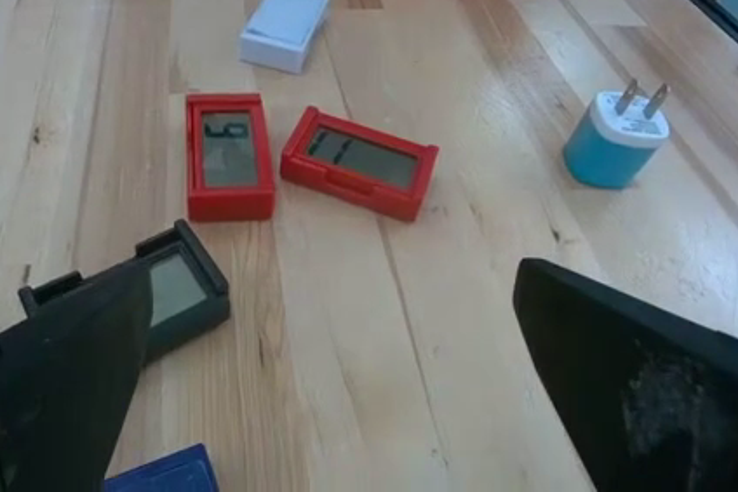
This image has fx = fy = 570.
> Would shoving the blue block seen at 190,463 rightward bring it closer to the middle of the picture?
yes
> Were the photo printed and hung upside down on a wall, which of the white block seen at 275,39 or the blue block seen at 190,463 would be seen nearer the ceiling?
the blue block
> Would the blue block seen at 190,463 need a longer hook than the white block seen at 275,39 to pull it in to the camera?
no
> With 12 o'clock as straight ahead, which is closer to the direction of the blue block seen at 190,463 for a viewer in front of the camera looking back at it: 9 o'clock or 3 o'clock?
3 o'clock
